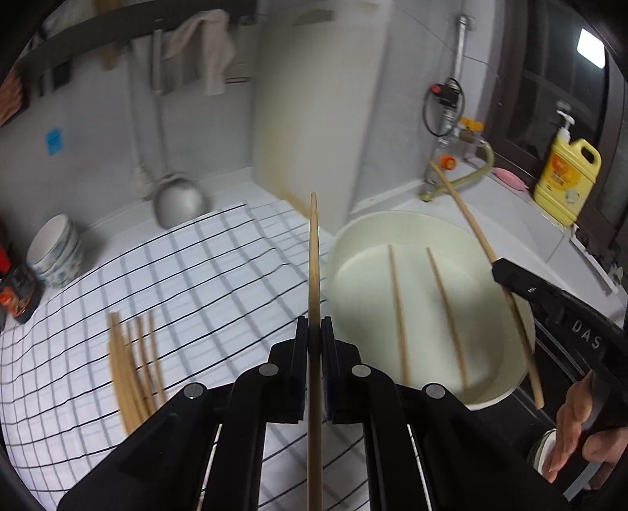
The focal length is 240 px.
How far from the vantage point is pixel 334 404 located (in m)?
0.07

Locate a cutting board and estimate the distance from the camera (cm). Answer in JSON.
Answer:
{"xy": [314, 98], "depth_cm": 30.7}

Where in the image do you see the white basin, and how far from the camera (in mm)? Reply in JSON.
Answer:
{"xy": [345, 252], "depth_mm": 316}

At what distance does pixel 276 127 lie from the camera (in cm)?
39.5

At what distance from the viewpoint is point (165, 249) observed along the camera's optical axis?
12.96 inches

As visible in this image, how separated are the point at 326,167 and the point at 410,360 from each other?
29.6 cm

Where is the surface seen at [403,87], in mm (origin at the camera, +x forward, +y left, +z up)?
(299, -148, 288)

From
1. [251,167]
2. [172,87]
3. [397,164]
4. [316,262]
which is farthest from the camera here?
[251,167]

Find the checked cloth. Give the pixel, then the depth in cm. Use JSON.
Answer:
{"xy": [177, 283], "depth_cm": 30.3}

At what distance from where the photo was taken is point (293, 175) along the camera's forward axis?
42.0 cm

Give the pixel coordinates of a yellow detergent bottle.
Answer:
[567,173]

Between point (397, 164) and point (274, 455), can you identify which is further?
point (397, 164)

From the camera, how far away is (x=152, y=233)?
0.38m

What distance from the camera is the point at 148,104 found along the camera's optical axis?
10.73 inches

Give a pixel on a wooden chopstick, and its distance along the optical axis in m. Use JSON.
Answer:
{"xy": [313, 256], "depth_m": 0.161}

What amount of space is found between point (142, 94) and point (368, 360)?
1.714 ft

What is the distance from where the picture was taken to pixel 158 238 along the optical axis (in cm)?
33.1

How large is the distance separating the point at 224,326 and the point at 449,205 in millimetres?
571

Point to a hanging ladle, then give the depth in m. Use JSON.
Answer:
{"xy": [179, 201], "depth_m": 0.353}

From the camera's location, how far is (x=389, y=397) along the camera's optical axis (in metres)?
0.06

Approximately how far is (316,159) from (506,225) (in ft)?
1.54

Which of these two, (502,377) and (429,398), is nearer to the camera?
(429,398)

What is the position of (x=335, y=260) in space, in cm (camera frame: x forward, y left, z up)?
(27.9, -2.5, 0.2)
